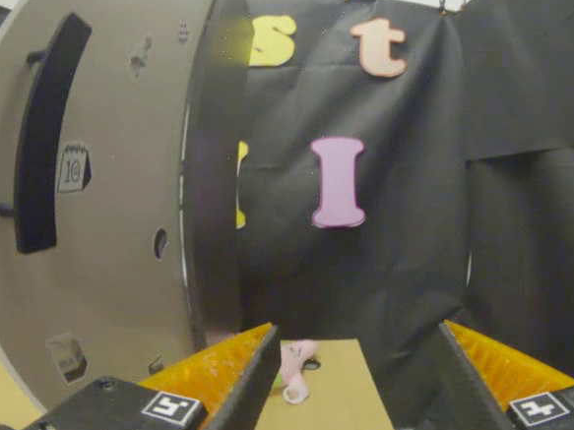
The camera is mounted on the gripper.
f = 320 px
Q: The spot at (328, 349) closer than 60 cm to the lens? Answer in JSON.
A: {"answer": false}
Q: distance camera the spot at (301, 117)
Give it in cm. Round it. Answer in JSON.
A: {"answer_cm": 92}
Q: Find the distance between the spot at (232, 35) and the camera. Give it in cm. Round it. Answer in JSON.
A: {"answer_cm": 55}
Q: What is the Euclidean distance between the spot at (232, 35) and the spot at (301, 117)? Give it in cm. Round it. Answer in JSON.
A: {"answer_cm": 41}
Q: Does the spot at (231, 153) lie beyond 30 cm of the camera? Answer in JSON.
A: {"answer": true}
Q: What's the range from the camera to the spot at (399, 140)? Give it in cm. Round it. Answer in JSON.
A: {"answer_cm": 88}
Q: Guess how far the spot at (436, 147) is from the lens. Give it in cm. Round it. Answer in JSON.
A: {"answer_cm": 84}
